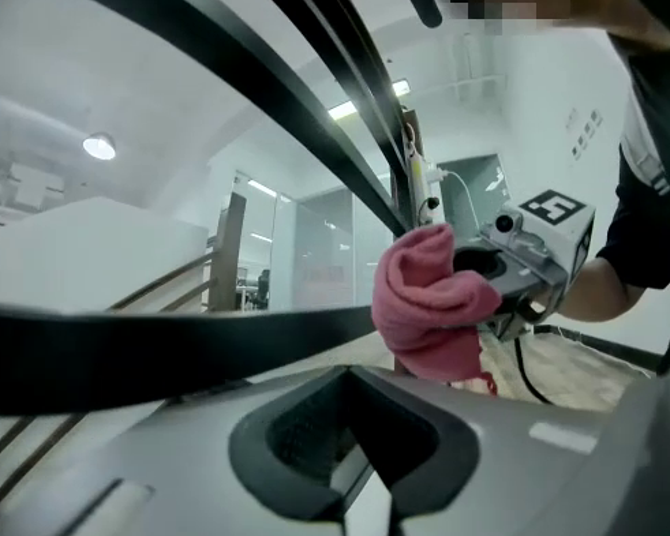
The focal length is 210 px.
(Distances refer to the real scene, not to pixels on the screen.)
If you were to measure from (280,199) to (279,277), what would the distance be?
1252 millimetres

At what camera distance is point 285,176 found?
327.2cm

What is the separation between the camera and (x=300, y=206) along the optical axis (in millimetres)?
3413

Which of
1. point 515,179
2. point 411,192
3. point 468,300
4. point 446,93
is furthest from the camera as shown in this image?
point 446,93

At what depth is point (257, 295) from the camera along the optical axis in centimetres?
415.7

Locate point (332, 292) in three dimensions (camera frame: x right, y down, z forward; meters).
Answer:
(-0.040, 0.341, 2.830)

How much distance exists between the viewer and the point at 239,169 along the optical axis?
2.531 metres

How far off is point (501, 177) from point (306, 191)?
9.229ft

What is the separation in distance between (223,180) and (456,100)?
3.353 m

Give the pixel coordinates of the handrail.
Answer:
(119,345)

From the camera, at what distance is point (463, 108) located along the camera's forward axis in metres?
2.095

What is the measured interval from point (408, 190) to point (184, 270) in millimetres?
1271

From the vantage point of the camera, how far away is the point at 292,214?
3388 millimetres

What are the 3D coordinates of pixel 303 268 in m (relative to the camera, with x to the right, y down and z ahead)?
(-0.486, 0.000, 3.168)

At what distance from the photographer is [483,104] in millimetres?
1942

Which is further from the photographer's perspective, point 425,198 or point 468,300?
point 425,198

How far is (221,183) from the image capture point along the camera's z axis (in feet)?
7.639

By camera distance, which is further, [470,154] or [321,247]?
[321,247]
